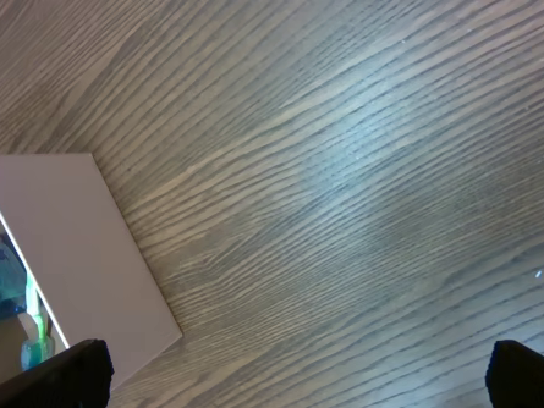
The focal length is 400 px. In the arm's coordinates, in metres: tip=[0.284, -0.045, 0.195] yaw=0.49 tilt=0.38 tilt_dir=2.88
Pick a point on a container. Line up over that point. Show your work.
Container: pixel (89, 244)
Where the gripper would land: (374, 221)
Gap right in the picture ≈ -0.214 m
Gap up in the picture ≈ -0.024 m
Picture right, in the arm's axes = (cos(yaw), sin(yaw)) = (cos(0.49), sin(0.49)) = (0.882, 0.471)
Picture up, in the arm's axes = (-sin(yaw), cos(yaw)) = (-0.471, 0.882)
Move = gap right × picture right + gap up × picture up = -0.214 × (0.882, 0.471) + (-0.024) × (-0.471, 0.882) = (-0.177, -0.122) m
New position = tip + move = (0.284, -0.045) + (-0.177, -0.122) = (0.107, -0.167) m
Distance to move = √((-0.177)² + (-0.122)²) = 0.215 m
Lined up already (within 0.02 m)? 0.215 ≥ 0.02, so no
